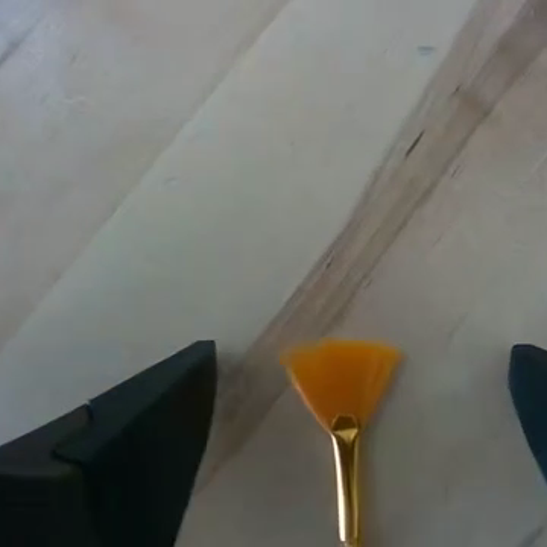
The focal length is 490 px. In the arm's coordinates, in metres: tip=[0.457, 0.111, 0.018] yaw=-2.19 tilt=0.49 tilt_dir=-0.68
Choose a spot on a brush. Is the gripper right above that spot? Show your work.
Brush: pixel (341, 377)
Where the gripper would land: (365, 363)
Offset right in the image ≈ -0.005 m
Offset up in the image ≈ -0.003 m
Image right, in the arm's axes = (cos(yaw), sin(yaw)) = (cos(-2.19), sin(-2.19)) = (-0.580, -0.814)
Image up, in the arm's axes = (-sin(yaw), cos(yaw)) = (0.814, -0.580)
Move = offset right × image right + offset up × image up = -0.005 × (-0.580, -0.814) + (-0.003) × (0.814, -0.580) = (0.000, 0.006) m
Target = tip + move = (0.457, 0.111) + (0.000, 0.006) = (0.457, 0.117) m
Distance to move = √(0.000² + 0.006²) = 0.006 m
Lined up (within 0.02 m)? 0.006 < 0.02, so yes
